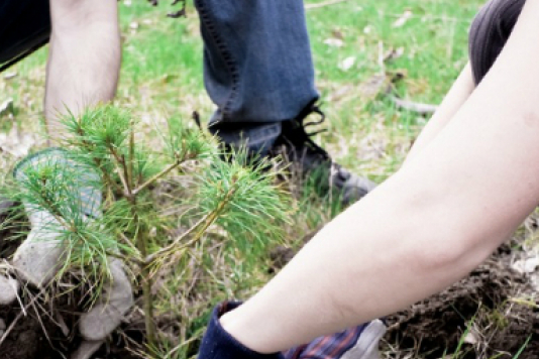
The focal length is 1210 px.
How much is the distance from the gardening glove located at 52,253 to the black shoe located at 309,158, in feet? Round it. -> 2 feet
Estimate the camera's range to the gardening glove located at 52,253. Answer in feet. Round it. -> 4 feet
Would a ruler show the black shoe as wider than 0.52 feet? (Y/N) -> N
